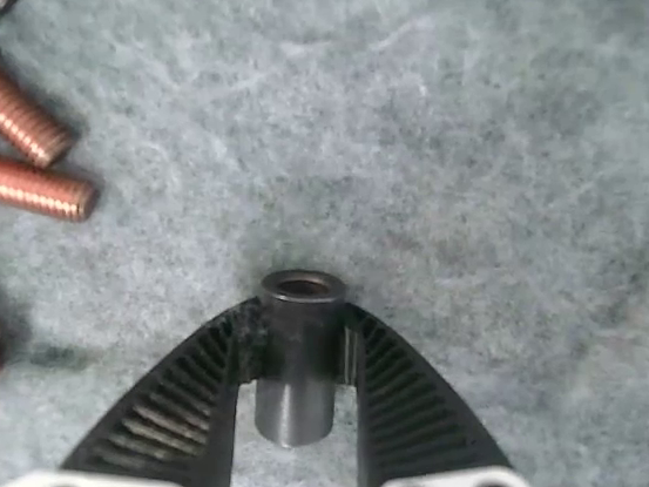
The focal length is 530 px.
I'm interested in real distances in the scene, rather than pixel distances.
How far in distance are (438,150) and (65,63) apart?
0.266 ft

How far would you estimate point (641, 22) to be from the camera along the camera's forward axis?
0.344 ft

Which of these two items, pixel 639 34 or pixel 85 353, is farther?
pixel 85 353

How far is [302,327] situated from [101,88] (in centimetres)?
6.6

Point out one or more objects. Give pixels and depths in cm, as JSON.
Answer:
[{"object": "sleeve", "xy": [296, 389], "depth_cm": 11.2}, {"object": "mat", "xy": [475, 127], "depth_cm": 11.2}]

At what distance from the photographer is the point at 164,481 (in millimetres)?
78

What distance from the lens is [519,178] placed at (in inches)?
4.52

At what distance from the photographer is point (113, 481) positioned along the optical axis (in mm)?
77

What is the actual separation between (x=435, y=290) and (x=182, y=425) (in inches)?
2.46

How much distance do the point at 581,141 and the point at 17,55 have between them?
121 mm

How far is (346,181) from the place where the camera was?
0.12 m

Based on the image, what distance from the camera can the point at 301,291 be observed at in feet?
0.36

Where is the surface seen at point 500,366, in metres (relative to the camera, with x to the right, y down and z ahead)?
(0.042, 0.029, 0.126)

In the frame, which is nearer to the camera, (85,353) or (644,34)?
(644,34)

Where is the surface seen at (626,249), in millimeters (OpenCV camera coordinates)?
(67, 1, 118)

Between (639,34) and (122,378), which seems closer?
(639,34)

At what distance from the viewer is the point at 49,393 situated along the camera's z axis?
0.432 ft

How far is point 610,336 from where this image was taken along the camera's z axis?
122 millimetres
